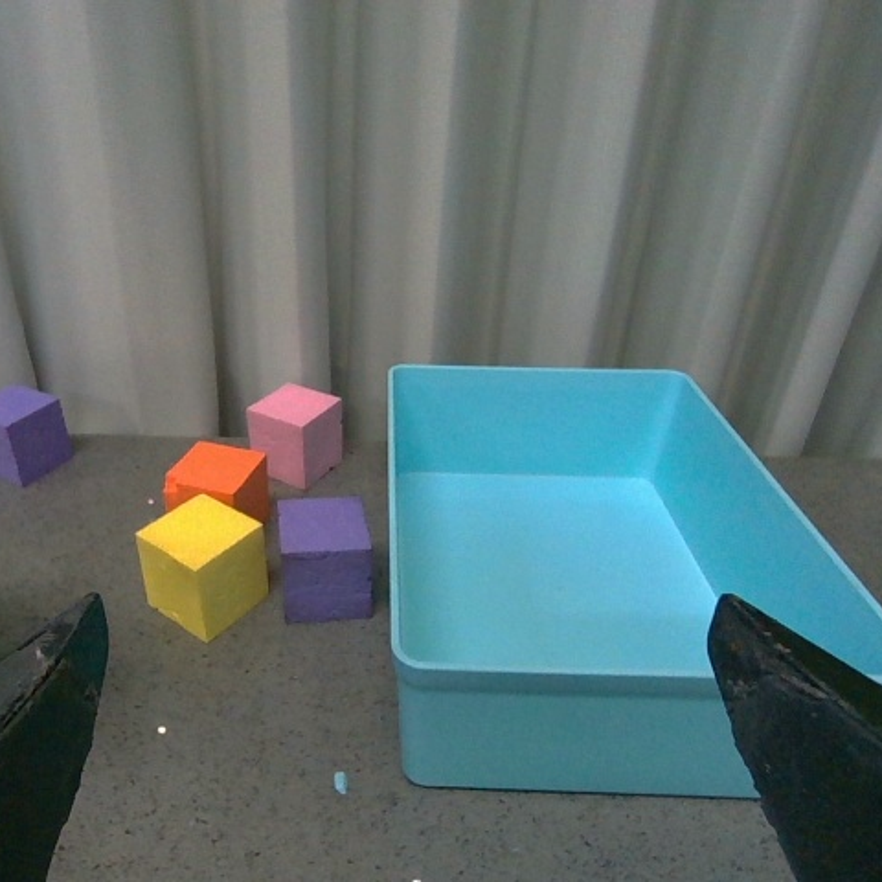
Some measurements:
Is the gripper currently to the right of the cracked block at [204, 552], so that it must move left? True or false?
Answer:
true
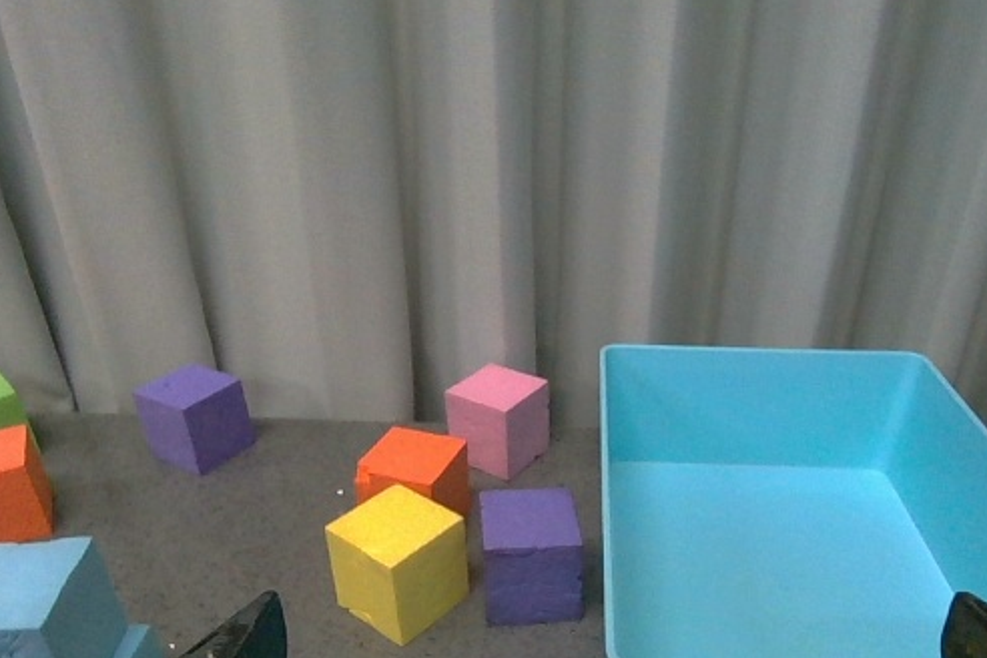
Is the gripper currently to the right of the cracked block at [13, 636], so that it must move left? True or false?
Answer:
true
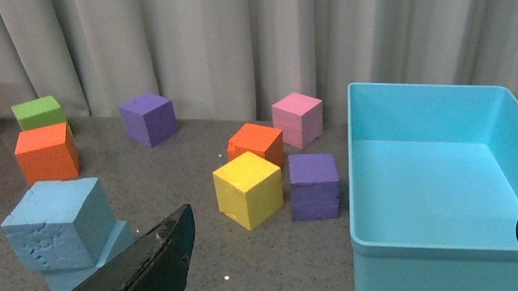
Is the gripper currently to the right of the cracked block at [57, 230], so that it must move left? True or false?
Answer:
true
